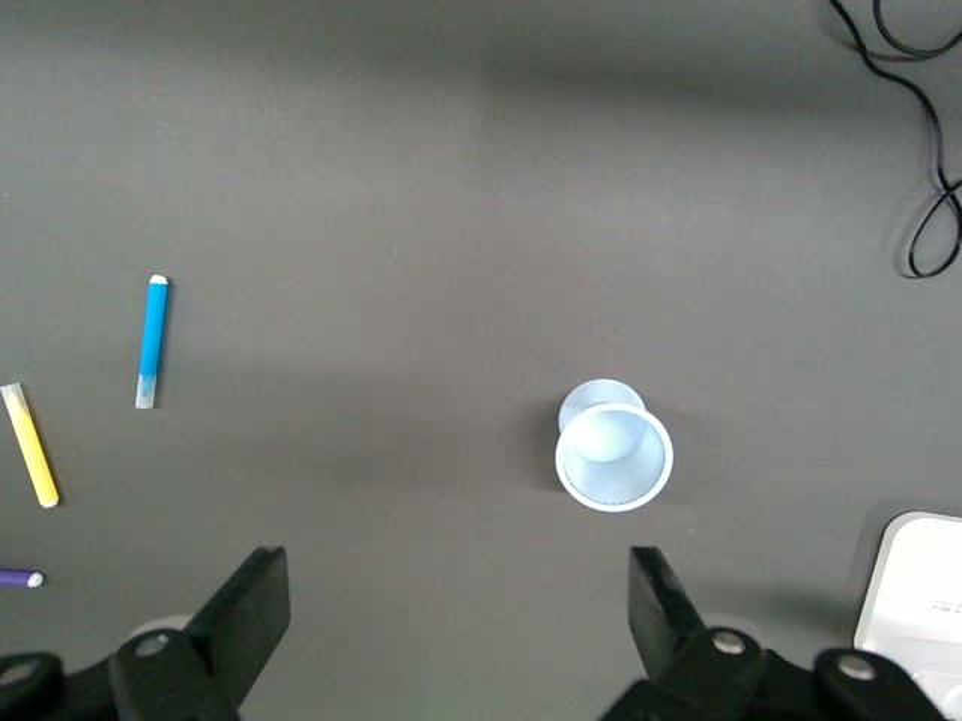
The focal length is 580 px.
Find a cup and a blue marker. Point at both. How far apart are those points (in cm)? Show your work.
Cup: pixel (612, 454), depth ≈ 54.3 cm
Blue marker: pixel (158, 286), depth ≈ 54.3 cm
Gap in the image plane ≈ 45.4 cm
Depth gap = 54.3 - 54.3 = 0.0 cm
Straight-line distance = √(gap in the image plane² + depth gap²) = √(45.4² + 0.0²) = 45.4 cm
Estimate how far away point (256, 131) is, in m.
0.517
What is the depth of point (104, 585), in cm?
62.4
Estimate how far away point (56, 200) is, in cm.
54.2
